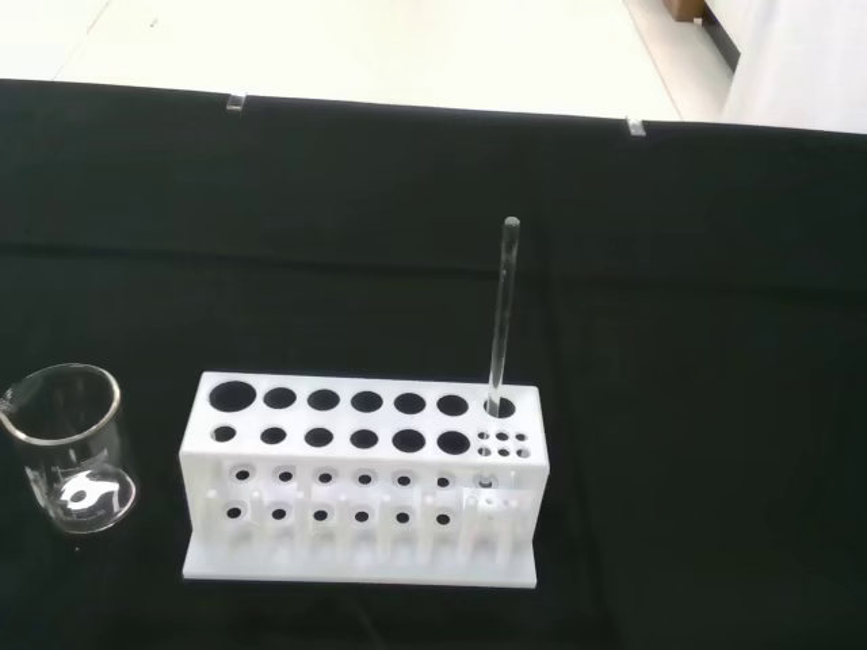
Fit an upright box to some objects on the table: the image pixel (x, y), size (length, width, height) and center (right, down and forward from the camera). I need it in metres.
- white plastic test tube rack: [286, 477]; [0.225, 0.098, 0.091]; [-0.044, 0.104, 0.552] m

